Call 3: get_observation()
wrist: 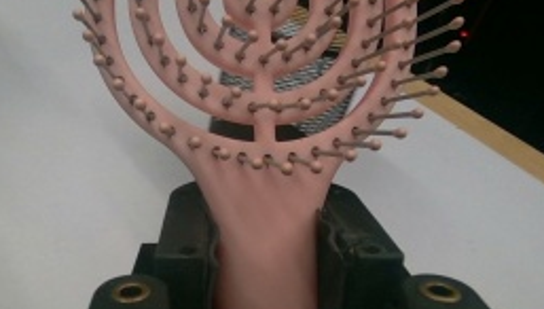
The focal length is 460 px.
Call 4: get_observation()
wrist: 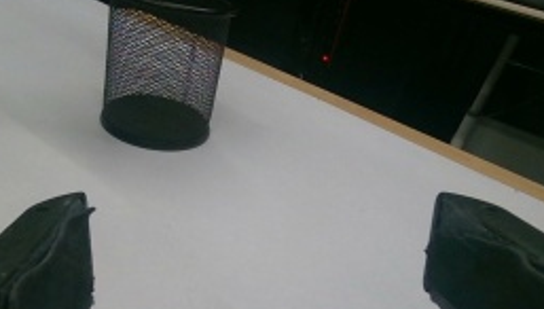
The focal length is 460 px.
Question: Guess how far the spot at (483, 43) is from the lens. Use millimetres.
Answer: 1580 millimeters

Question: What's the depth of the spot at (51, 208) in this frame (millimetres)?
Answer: 81 millimeters

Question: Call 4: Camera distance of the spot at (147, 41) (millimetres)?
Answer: 286 millimeters

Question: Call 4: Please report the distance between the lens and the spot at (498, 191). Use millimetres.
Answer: 401 millimeters

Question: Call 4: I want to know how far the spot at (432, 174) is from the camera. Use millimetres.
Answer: 399 millimeters

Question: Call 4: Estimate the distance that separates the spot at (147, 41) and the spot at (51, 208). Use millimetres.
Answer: 223 millimeters

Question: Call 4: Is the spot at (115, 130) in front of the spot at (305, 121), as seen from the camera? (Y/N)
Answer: Y

